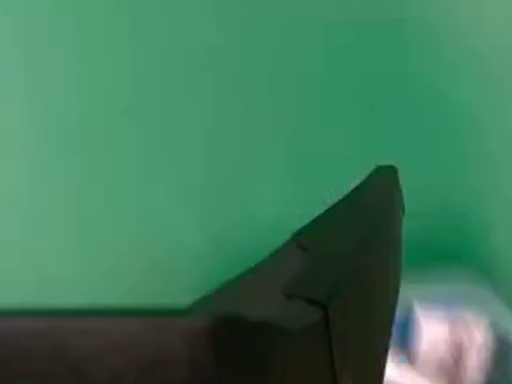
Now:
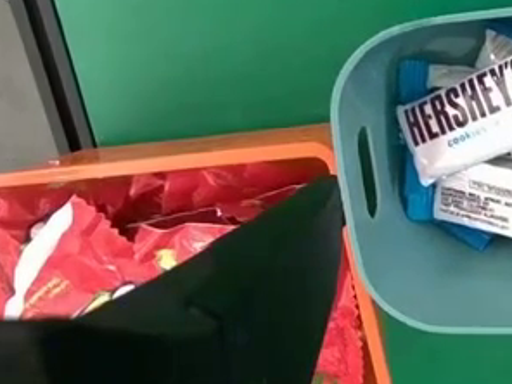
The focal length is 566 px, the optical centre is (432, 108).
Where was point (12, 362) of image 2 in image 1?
on the gripper
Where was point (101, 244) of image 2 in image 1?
out of view
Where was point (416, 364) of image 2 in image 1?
out of view
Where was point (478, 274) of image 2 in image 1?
out of view
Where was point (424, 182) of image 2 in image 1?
out of view
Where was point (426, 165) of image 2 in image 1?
out of view
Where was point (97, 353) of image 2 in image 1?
on the gripper
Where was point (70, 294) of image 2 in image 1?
out of view
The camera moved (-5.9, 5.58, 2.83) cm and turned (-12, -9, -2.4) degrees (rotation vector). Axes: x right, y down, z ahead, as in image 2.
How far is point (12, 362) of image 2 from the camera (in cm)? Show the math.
In image 1: it moves with the camera, so can't triangulate
Depth ~ 3.5 cm
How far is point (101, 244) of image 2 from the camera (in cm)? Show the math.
In image 1: out of view, so can't triangulate
Depth ~ 20.6 cm
